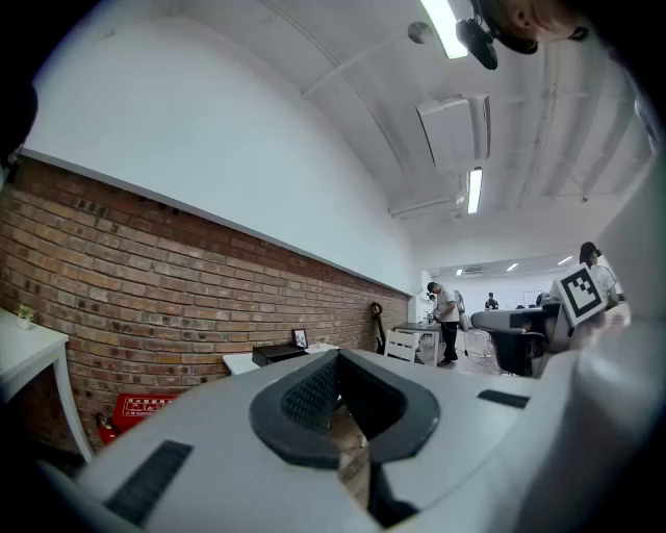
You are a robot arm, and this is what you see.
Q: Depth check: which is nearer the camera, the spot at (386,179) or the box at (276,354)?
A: box at (276,354)
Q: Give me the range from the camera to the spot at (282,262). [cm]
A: 105.4
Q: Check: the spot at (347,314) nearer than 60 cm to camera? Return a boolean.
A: False
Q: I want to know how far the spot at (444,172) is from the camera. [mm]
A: 1612
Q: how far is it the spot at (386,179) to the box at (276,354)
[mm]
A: 2816
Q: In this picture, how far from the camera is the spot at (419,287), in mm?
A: 3769
